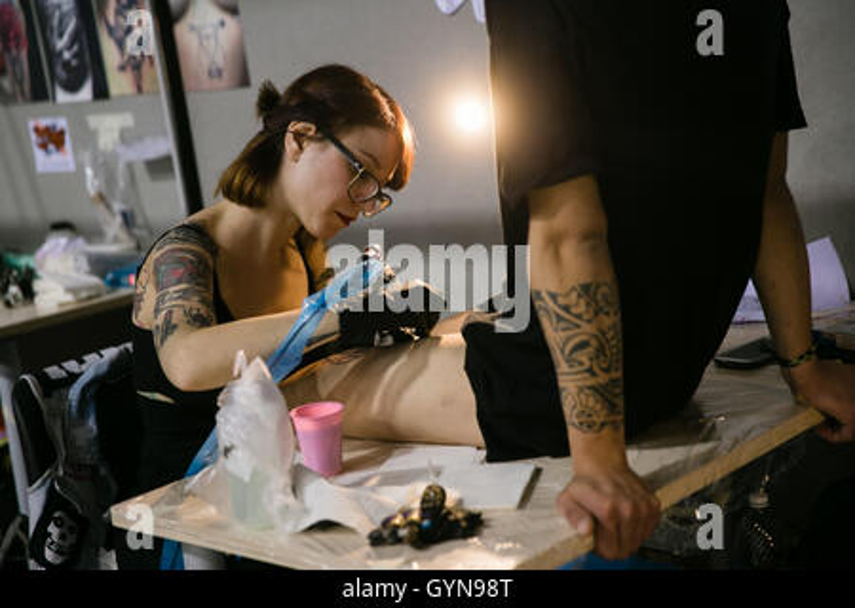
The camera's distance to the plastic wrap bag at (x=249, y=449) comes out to 1.28 m.
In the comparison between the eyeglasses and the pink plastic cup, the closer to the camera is the pink plastic cup.
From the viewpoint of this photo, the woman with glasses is 1.79 m away.
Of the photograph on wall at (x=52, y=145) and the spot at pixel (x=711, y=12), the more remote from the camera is the photograph on wall at (x=52, y=145).
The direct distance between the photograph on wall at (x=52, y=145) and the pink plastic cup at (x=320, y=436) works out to 2.02 m.
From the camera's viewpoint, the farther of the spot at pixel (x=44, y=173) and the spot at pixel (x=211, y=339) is the spot at pixel (x=44, y=173).
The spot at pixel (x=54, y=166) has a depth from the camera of 3.14 m.
